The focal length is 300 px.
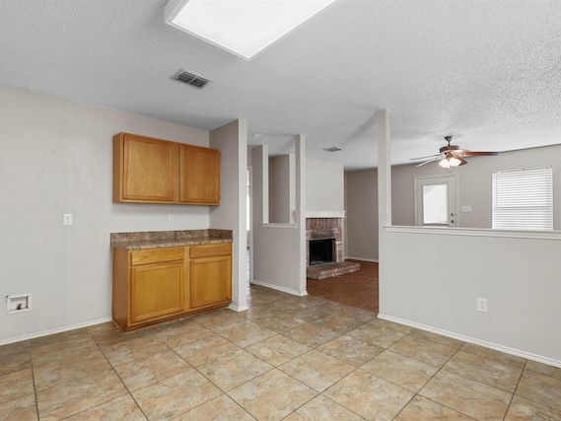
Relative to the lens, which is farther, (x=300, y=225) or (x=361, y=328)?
(x=300, y=225)

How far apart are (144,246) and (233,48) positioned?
6.97ft

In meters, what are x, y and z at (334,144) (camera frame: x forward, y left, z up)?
(5.19, -0.97, 1.16)

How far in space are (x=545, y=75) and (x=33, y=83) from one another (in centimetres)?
464

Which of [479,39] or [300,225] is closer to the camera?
[479,39]

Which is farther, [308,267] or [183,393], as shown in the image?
[308,267]

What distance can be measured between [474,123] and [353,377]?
3.67 metres

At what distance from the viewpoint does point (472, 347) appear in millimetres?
2656

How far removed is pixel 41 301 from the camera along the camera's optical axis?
10.0ft

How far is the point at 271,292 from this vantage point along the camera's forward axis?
4.65m

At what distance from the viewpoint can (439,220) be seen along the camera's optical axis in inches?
265

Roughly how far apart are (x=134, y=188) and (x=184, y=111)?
1072 millimetres

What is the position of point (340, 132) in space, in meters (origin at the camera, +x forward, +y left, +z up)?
(4.44, -0.92, 1.18)

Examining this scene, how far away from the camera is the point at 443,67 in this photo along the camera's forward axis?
96.4 inches

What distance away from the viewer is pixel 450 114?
3605mm

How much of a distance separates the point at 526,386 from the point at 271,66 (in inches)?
121

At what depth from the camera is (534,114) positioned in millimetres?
3535

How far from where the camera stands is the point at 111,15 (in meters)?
1.86

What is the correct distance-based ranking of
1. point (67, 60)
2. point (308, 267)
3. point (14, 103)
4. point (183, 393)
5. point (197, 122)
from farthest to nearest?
point (308, 267) > point (197, 122) > point (14, 103) > point (67, 60) > point (183, 393)

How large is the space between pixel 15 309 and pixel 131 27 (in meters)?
2.80

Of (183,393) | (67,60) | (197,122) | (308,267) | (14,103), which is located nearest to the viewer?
(183,393)

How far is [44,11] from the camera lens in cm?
184

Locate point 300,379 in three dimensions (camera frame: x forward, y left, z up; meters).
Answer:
(2.17, -0.15, -1.24)
